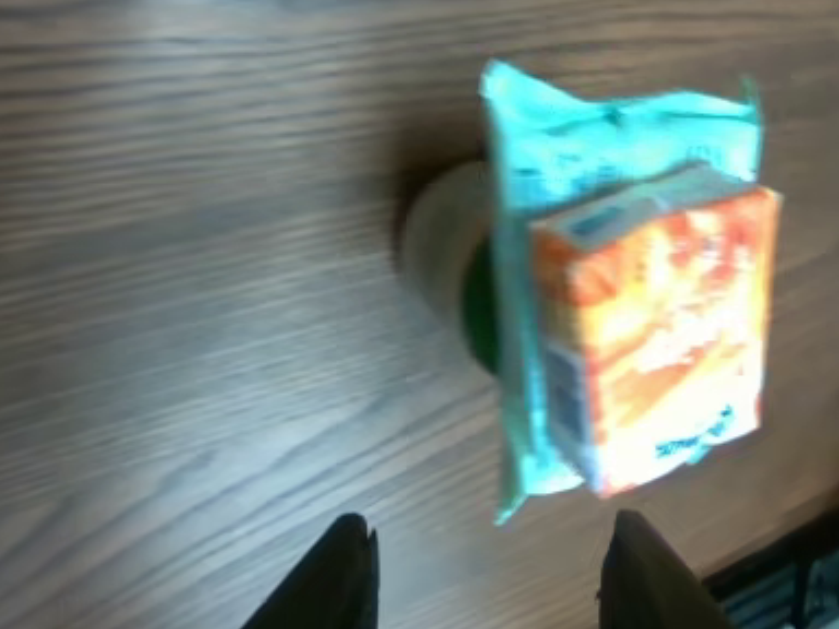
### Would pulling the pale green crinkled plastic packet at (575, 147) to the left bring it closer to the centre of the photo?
yes

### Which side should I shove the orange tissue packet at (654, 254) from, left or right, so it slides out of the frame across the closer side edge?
left

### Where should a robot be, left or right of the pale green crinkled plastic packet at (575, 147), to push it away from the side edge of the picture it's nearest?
right

